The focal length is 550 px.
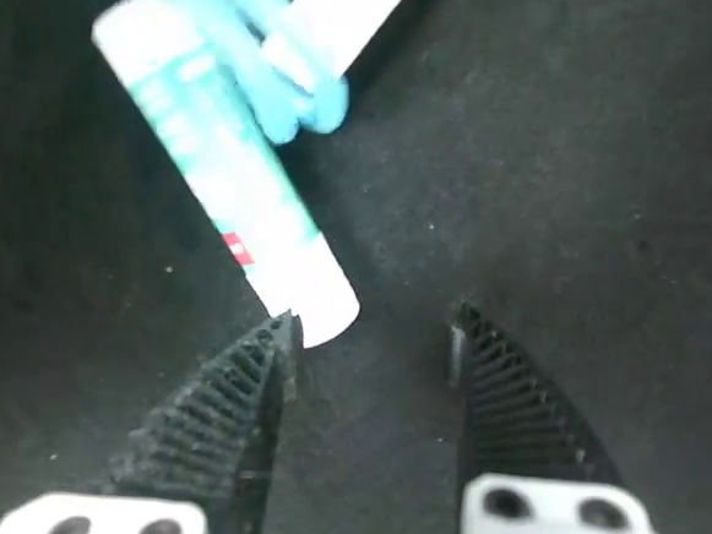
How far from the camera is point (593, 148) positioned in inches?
5.46

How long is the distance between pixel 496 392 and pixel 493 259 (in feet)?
0.169

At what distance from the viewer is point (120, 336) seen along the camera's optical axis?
0.148 meters

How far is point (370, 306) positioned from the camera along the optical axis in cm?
14.9

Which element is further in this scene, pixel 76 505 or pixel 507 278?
pixel 507 278

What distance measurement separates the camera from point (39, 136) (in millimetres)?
130

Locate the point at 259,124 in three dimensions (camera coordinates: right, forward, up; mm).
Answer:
(-22, 124, 32)

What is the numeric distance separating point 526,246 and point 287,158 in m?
0.066

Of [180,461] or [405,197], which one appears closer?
[180,461]

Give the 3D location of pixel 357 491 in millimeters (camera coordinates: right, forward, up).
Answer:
(0, 169, -68)

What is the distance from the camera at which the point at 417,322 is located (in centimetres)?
15.2

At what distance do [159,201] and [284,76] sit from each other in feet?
0.148

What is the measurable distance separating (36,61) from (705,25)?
0.154m

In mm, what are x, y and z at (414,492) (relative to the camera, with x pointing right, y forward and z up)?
(18, 171, -68)

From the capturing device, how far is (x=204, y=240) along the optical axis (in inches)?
5.54

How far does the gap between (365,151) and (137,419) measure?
0.098 m

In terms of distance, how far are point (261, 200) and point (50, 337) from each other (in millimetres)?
71

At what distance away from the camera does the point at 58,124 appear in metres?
0.129

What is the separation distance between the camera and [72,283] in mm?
142

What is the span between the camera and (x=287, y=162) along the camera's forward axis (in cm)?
13.5
